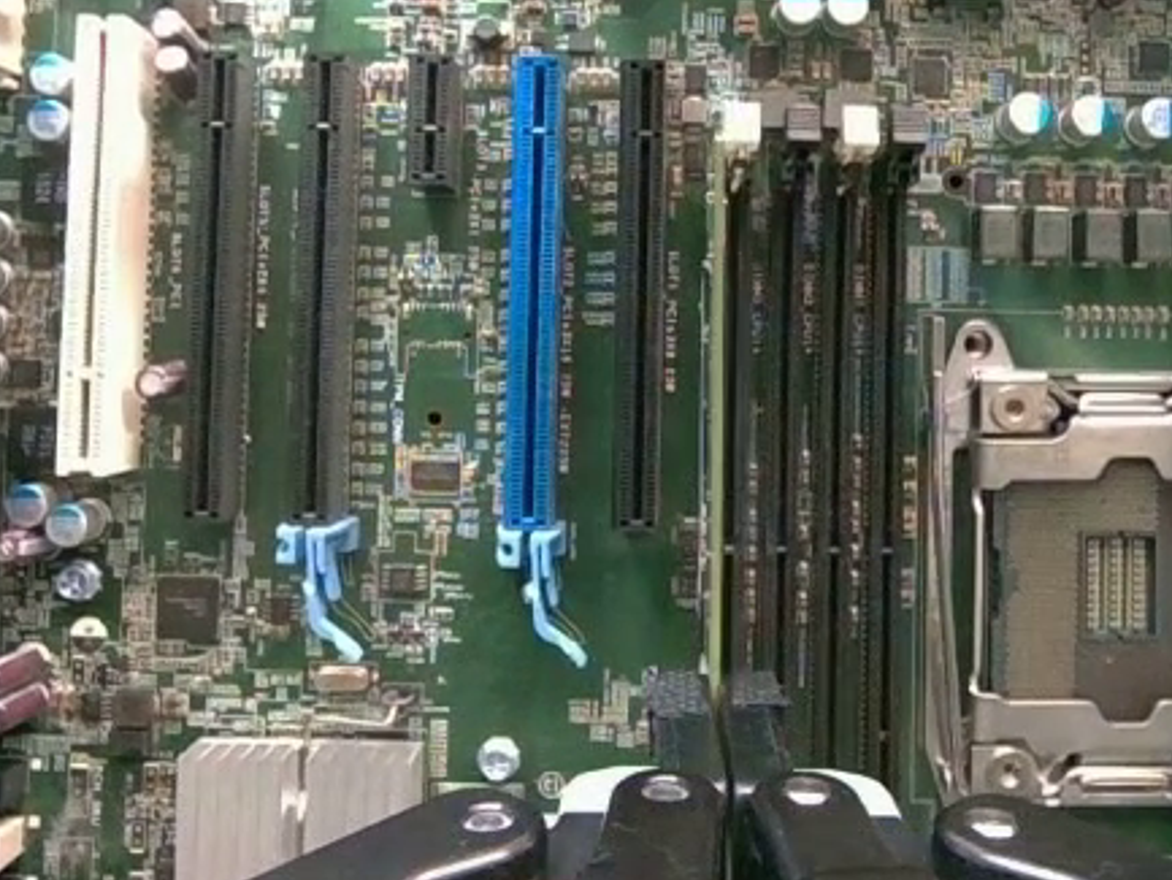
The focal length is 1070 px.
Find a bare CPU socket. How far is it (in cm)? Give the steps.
Pixel: (1124, 569)
Edge pixels: (1124, 804), (1137, 371)
Span in the image = √((1137 - 1124)² + (804 - 371)²) = 433 px
Physical span ≈ 8.4 cm
Distance from the camera = focal length · physical span / span in the image = 1070 · 8.4 / 433 = 20.8 cm
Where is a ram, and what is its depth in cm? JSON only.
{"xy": [715, 407], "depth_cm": 20.4}
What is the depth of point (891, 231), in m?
0.210
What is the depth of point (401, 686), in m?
0.207
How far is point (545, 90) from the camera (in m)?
0.204
